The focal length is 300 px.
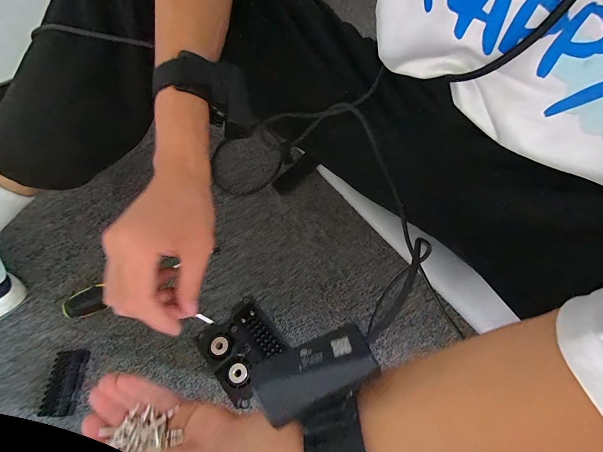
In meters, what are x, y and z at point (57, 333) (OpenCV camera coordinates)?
(-0.322, 0.142, 0.394)

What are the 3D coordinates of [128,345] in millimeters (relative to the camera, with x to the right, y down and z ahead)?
(-223, 154, 384)

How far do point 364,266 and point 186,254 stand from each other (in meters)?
0.257

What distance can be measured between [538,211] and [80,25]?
47.7cm

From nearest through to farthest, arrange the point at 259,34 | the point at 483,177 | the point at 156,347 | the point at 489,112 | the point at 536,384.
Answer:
the point at 536,384
the point at 489,112
the point at 483,177
the point at 259,34
the point at 156,347

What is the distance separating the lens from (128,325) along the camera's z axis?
391 mm

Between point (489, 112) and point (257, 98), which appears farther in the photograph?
point (257, 98)

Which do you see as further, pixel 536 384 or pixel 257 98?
pixel 257 98

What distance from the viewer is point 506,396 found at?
149 mm

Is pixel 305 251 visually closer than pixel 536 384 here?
No

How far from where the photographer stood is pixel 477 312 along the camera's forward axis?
14.71 inches

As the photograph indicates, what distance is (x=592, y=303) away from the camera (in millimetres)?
156

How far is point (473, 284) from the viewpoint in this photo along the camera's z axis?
0.383m

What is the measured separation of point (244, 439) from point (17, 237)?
1.624 ft

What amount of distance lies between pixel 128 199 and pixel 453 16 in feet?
1.612

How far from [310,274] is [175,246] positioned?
0.727 ft

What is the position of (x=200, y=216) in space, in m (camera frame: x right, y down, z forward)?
(-0.083, -0.008, 0.245)

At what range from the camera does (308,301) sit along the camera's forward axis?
0.397 meters

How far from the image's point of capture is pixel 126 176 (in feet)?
1.616

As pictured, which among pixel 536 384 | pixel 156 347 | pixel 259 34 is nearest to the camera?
pixel 536 384

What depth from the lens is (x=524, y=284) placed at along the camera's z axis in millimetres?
224

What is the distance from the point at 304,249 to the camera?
0.430 metres

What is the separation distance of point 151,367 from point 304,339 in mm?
193
